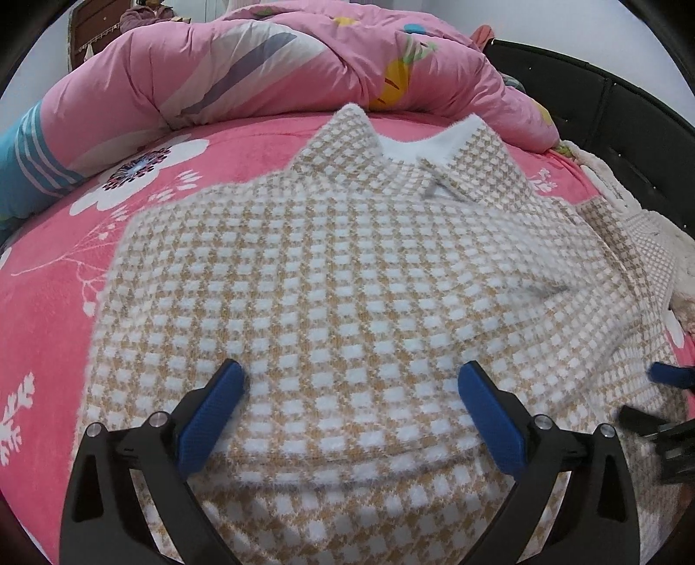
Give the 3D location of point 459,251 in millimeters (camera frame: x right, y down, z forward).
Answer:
(65, -24, 147)

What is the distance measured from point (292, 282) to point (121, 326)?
99 mm

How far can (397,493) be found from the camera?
0.077 meters

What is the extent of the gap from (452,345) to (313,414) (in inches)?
2.62

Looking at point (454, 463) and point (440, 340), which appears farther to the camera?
point (440, 340)

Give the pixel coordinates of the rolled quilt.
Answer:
(261, 65)

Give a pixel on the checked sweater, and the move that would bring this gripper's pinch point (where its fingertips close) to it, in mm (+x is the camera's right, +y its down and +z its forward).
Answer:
(347, 278), offset (0, -42, 2)

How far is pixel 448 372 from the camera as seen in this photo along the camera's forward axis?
0.107m

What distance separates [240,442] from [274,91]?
1.593 ft

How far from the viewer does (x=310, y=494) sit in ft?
0.250

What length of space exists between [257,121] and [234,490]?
487 millimetres

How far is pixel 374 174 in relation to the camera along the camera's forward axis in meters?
0.197

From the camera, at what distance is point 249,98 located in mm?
349

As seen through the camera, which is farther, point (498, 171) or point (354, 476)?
point (498, 171)

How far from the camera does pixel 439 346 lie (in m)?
0.112

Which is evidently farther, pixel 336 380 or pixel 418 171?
pixel 418 171

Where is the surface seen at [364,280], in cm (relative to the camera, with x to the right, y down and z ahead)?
(0.8, -0.6, 13.2)

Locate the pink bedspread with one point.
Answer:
(47, 304)

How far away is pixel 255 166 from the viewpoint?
0.251 meters

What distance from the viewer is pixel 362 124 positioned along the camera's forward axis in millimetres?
217
